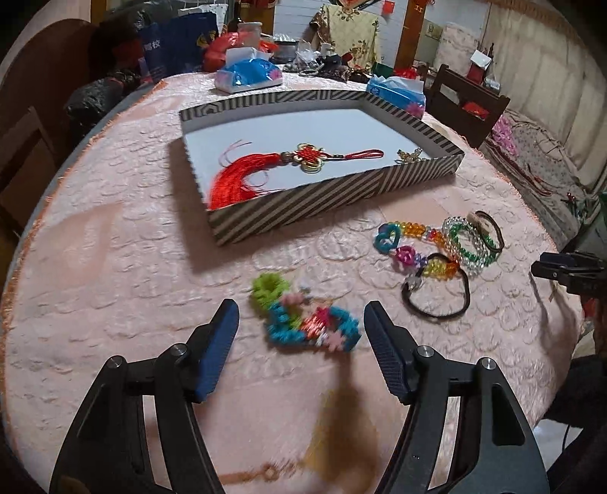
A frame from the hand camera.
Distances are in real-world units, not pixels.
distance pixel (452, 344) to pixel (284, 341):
0.118 m
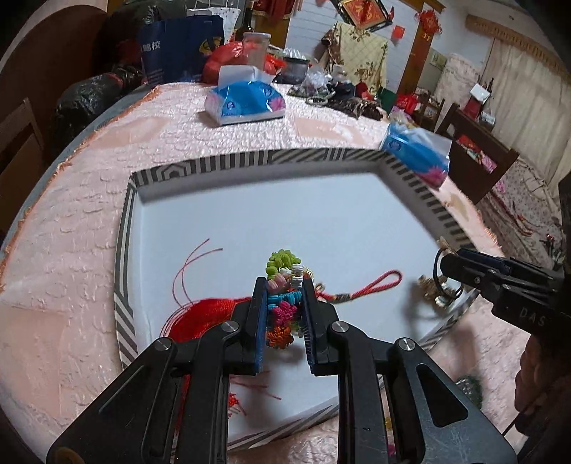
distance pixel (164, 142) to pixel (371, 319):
0.346 m
